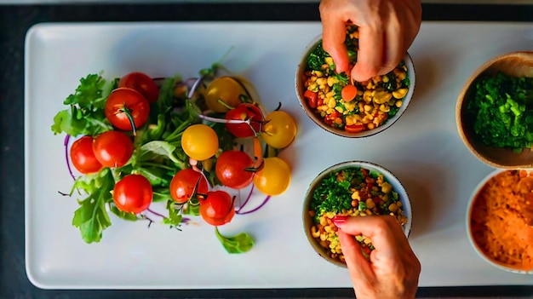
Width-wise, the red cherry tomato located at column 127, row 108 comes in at 0.035m.
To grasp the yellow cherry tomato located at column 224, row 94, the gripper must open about 0.035m.
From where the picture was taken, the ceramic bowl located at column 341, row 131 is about 0.772m away.
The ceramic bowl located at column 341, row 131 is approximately 0.095m in width.
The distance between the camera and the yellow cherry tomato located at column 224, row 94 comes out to 0.801m.
